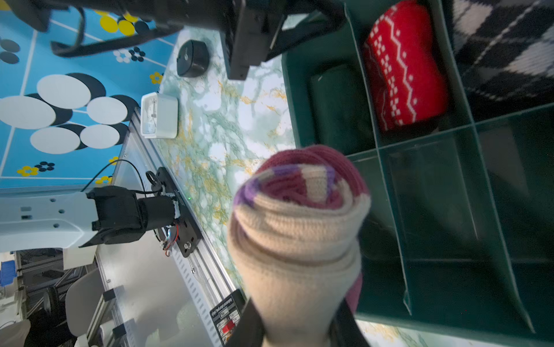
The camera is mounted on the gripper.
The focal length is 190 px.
Checking: how far is the point at column 158, row 247 from my camera right now?
a: 47.7 centimetres
b: 21.3 centimetres
c: 31.8 centimetres
a
Depth check: is the point at column 477, row 35 in front of the point at column 236, row 183 from the camera's point of view?
a: No
b: Yes
b
Depth of the point at column 394, row 73 from the viewer?
a: 9.4 centimetres
b: 15.9 centimetres
b
From this vantage point, how far off is the point at column 217, row 116?
a: 77.2 centimetres
b: 164.2 centimetres
c: 36.3 centimetres
c
Check whether the distance from the camera to the point at column 355, row 117 exceeds 7.8 centimetres.
a: No
b: Yes
b
Estimate depth: the point at column 426, row 186.
a: 11.8 centimetres
b: 19.4 centimetres
b
